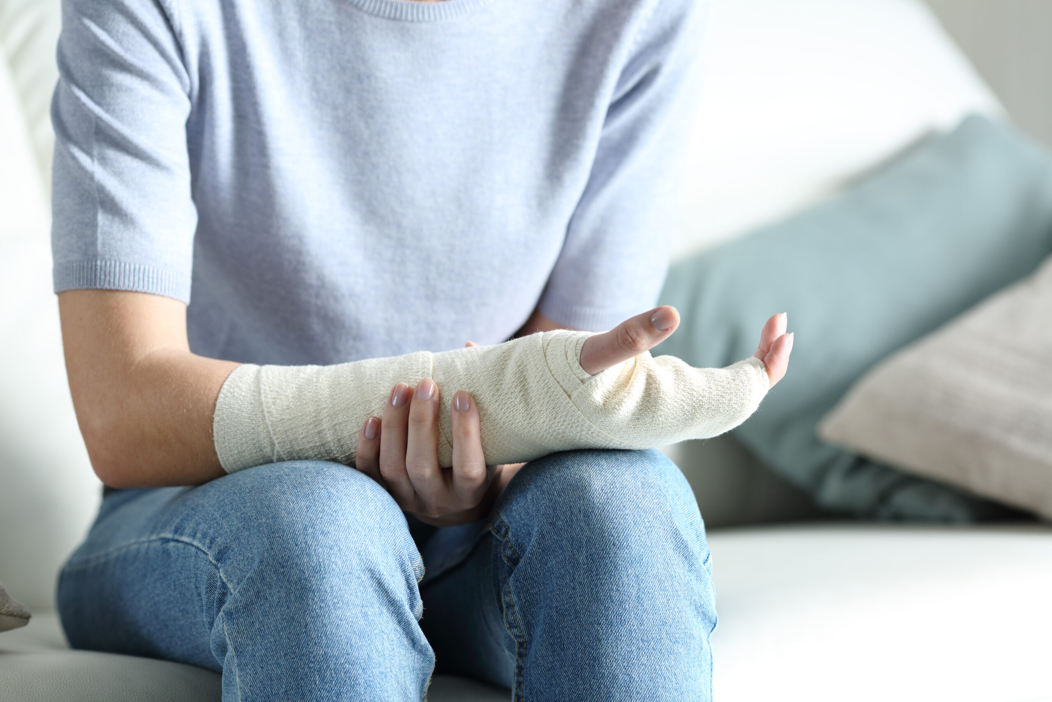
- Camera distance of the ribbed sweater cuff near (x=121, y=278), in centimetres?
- 83.3 centimeters
